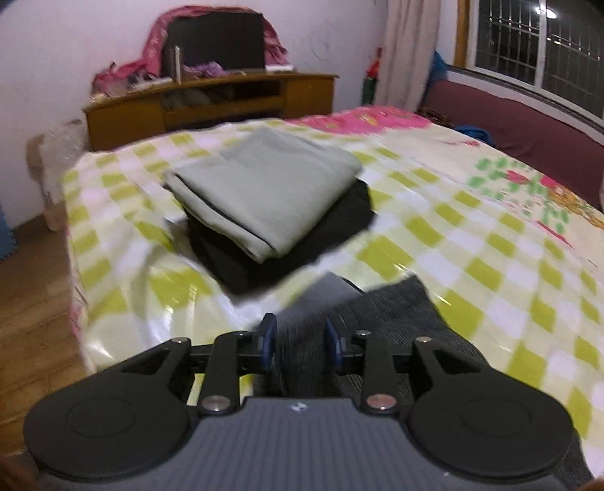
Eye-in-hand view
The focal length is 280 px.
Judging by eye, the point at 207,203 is 12.1 in from the camera.
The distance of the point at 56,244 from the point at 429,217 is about 69.6 in.
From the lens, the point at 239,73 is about 49.3 in away.
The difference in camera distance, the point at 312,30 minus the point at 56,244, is 15.8 in.
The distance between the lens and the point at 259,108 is 50.4 in.
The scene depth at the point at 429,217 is 16.6 in.
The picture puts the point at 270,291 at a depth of 11.3 in.
